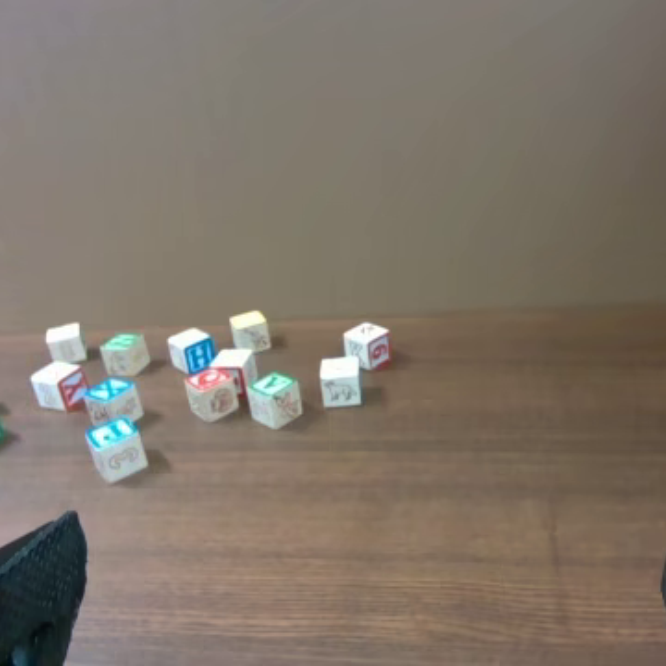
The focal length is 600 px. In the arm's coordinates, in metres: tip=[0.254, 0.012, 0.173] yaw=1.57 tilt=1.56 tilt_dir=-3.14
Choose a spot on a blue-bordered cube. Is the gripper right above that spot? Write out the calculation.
Blue-bordered cube: pixel (111, 396)
Where the gripper would land: below the image
Gap right in the image ≈ -0.219 m
Gap up in the image ≈ 0.327 m
Image right, in the arm's axes = (cos(yaw), sin(yaw)) = (cos(1.57), sin(1.57)) = (0.001, 1.000)
Image up, in the arm's axes = (-sin(yaw), cos(yaw)) = (-1.000, 0.001)
Move = gap right · image right + gap up · image up = -0.219 · (0.001, 1.000) + 0.327 · (-1.000, 0.001) = (-0.327, -0.219) m
New position = tip + move = (0.254, 0.012) + (-0.327, -0.219) = (-0.073, -0.207) m
Distance to move = √((-0.327)² + (-0.219)²) = 0.394 m
Lined up (within 0.02 m)? 0.394 ≥ 0.02, so no
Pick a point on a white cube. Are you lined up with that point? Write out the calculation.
White cube: pixel (115, 443)
Where the gripper would land: below the image
Gap right in the image ≈ -0.192 m
Gap up in the image ≈ 0.266 m
Image right, in the arm's axes = (cos(yaw), sin(yaw)) = (cos(1.57), sin(1.57)) = (0.001, 1.000)
Image up, in the arm's axes = (-sin(yaw), cos(yaw)) = (-1.000, 0.001)
Move = gap right · image right + gap up · image up = -0.192 · (0.001, 1.000) + 0.266 · (-1.000, 0.001) = (-0.266, -0.192) m
New position = tip + move = (0.254, 0.012) + (-0.266, -0.192) = (-0.012, -0.180) m
Distance to move = √((-0.266)² + (-0.192)²) = 0.328 m
Lined up (within 0.02 m)? 0.328 ≥ 0.02, so no
